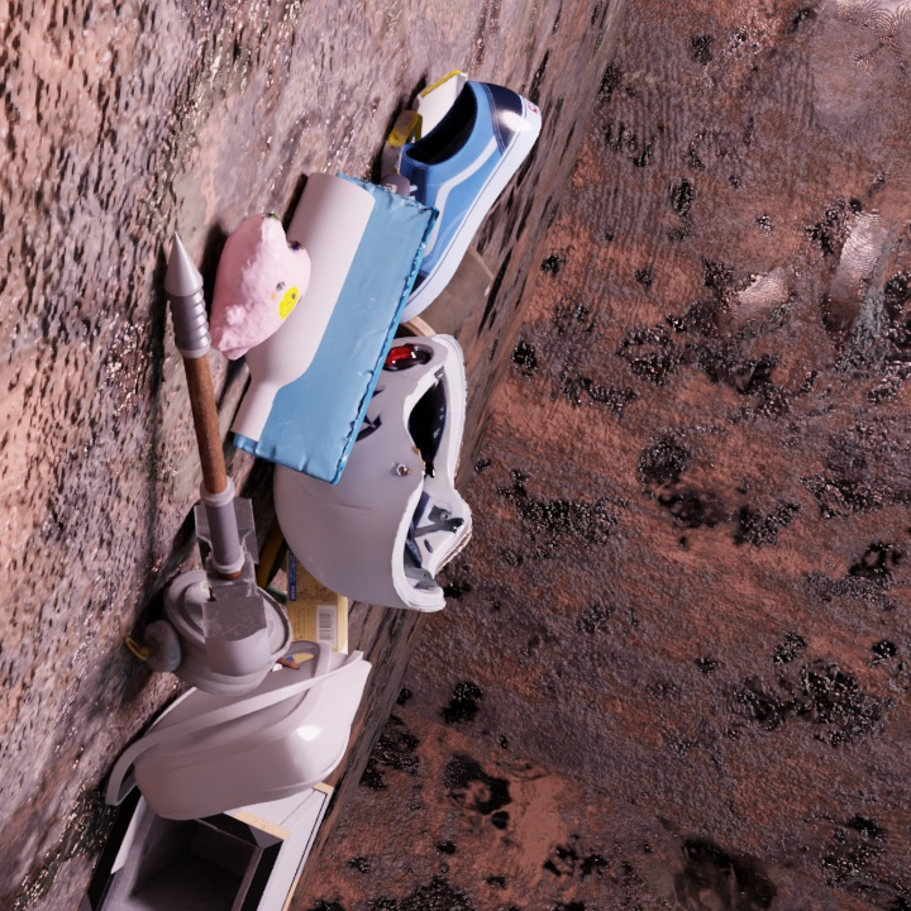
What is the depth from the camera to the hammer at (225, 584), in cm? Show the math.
Opposite edges: (178, 236), (169, 672)
True span across the view ≈ 28.3 cm
Span in the image = √((178 - 169)² + (672 - 236)²) = 436 px
Focal length ≈ 1160 px
Depth = focal length × true span / span in the image = 1160 × 28.3 / 436 = 75.3 cm
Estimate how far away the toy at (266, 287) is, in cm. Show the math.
Opposite edges: (247, 217), (246, 352)
True span across the view ≈ 8.7 cm
Span in the image = √((247 - 246)² + (352 - 217)²) = 135 px
Depth = focal length × true span / span in the image = 1160 × 8.7 / 135 = 74.8 cm
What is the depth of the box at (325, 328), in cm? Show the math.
Opposite edges: (376, 184), (276, 462)
True span across the view ≈ 22.9 cm
Span in the image = √((376 - 276)² + (462 - 184)²) = 295 px
Depth = focal length × true span / span in the image = 1160 × 22.9 / 295 = 90.0 cm
